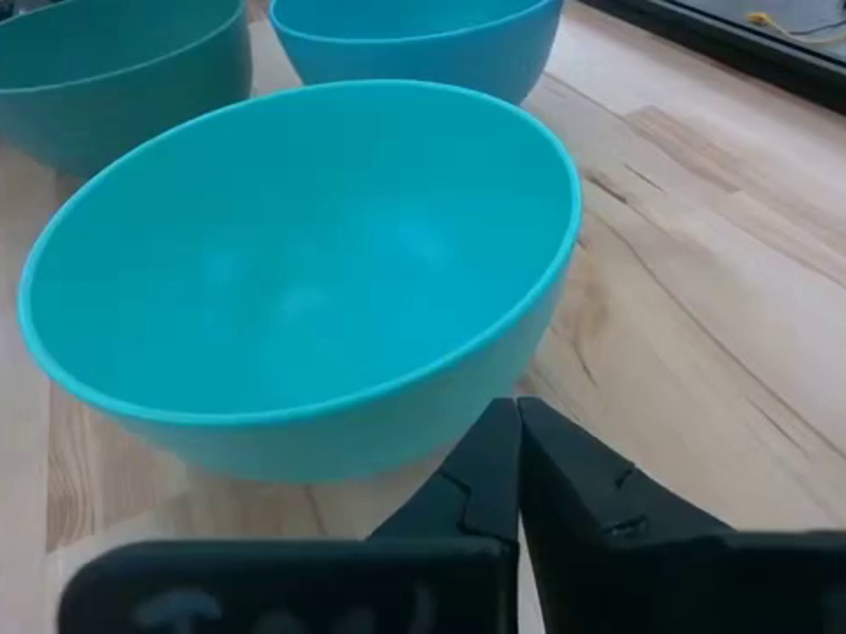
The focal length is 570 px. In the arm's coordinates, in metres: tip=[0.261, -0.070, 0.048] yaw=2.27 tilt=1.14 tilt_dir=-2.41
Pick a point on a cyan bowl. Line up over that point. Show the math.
Cyan bowl: at (298, 265)
Going straight down, the gripper lands at: (510, 562)
Error right in the image ≈ -0.077 m
Error up in the image ≈ 0.106 m
Image right, in the arm's axes = (cos(yaw), sin(yaw)) = (cos(2.27), sin(2.27)) = (-0.644, 0.765)
Image up, in the arm's axes = (-sin(yaw), cos(yaw)) = (-0.765, -0.644)
Move = error right × image right + error up × image up = -0.077 × (-0.644, 0.765) + 0.106 × (-0.765, -0.644) = (-0.032, -0.127) m
Goal = tip + move = (0.261, -0.070) + (-0.032, -0.127) = (0.229, -0.197) m
Distance to move = √((-0.032)² + (-0.127)²) = 0.131 m
Lined up already (within 0.02 m)? 0.131 ≥ 0.02, so no
